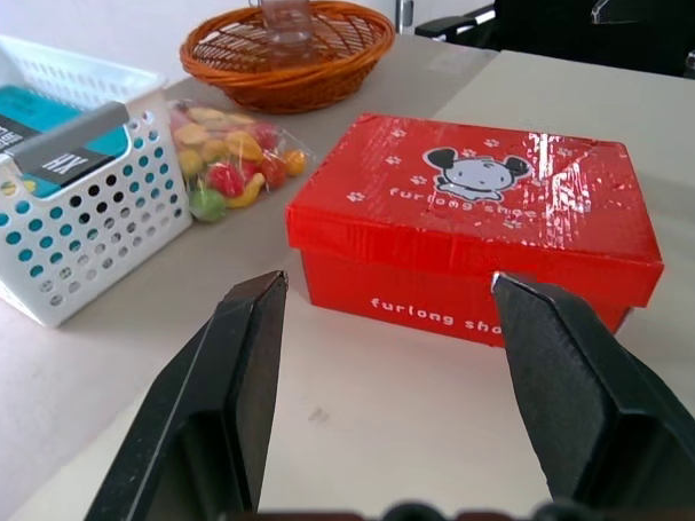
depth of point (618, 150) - 12.0 inches.
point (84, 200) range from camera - 12.0 inches.
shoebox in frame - Yes.
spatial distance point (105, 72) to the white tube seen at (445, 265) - No white tube in view.
